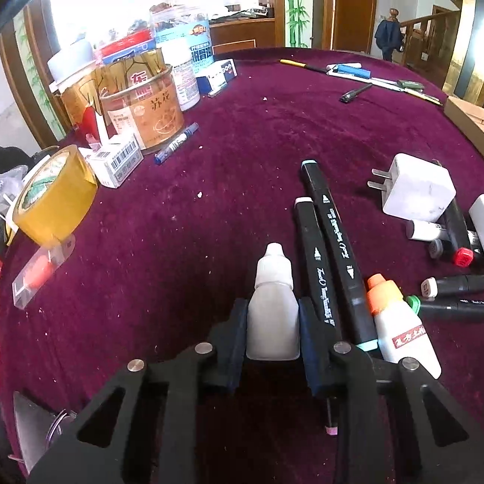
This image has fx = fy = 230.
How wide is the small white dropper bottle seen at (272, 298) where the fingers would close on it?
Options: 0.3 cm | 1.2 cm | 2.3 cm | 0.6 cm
2.3 cm
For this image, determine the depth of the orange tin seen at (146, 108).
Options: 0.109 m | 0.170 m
0.170 m
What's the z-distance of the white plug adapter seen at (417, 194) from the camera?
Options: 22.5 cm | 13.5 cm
13.5 cm
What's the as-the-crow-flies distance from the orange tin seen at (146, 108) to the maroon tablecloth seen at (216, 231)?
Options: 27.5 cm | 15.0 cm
15.0 cm
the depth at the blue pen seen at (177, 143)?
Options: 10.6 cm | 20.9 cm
20.9 cm
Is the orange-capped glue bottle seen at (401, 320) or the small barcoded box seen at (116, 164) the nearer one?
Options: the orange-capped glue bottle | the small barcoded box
the orange-capped glue bottle
